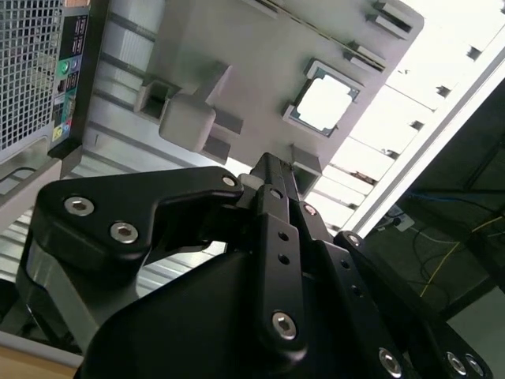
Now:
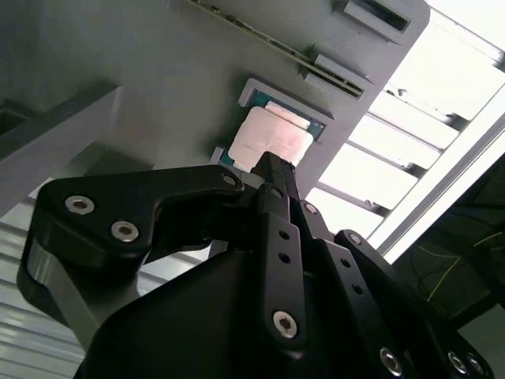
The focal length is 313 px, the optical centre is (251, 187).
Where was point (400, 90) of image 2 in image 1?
[406, 70]
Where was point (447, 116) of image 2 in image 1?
[437, 88]
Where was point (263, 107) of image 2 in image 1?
[322, 79]
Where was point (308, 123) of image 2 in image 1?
[349, 89]
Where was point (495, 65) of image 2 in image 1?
[467, 54]
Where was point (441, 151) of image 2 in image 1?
[433, 111]
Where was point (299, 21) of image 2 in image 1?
[346, 26]
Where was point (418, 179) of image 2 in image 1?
[417, 131]
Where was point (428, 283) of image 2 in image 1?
[430, 268]
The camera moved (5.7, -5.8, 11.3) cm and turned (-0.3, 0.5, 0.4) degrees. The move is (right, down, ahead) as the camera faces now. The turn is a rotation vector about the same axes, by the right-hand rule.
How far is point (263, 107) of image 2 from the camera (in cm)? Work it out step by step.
Match in image 1: (322, 79)
Lens distortion: small
Without the rotation = (322, 79) rotated by (0.3, -0.5, -0.4) degrees = (318, 77)
Shift in x = 318 - 263 = 55 px
Pixels from centre = 318 - 251 = 67 px
Depth = (focal length * move right - pixels from centre * move ahead) / shift = (313 * 5.7 - 67 * 11.3) / 55 = (1784.1 - 757.1) / 55 = 1027 / 55 = 18.7 cm
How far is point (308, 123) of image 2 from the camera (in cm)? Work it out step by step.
Match in image 1: (349, 89)
Lens distortion: small
Without the rotation = (349, 89) rotated by (0.3, -0.5, -0.4) degrees = (345, 87)
Shift in x = 345 - 308 = 37 px
Pixels from centre = 345 - 251 = 94 px
Depth = (focal length * move right - pixels from centre * move ahead) / shift = (313 * 5.7 - 94 * 11.3) / 37 = (1784.1 - 1062.2) / 37 = 721.9 / 37 = 19.5 cm
